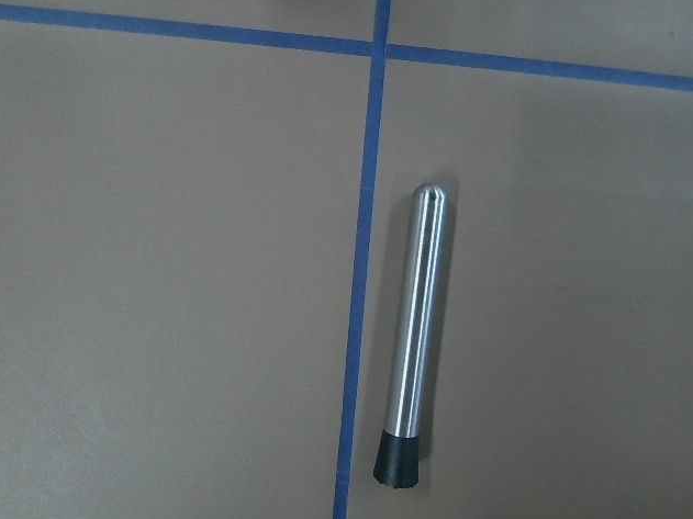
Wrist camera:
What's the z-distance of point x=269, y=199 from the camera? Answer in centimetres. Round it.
35 centimetres
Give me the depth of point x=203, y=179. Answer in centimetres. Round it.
35 centimetres
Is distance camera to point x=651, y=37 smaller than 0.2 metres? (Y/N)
N
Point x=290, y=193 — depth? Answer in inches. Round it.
14 inches
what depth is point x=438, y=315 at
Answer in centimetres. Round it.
36 centimetres
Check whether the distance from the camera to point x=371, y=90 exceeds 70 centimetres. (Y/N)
N
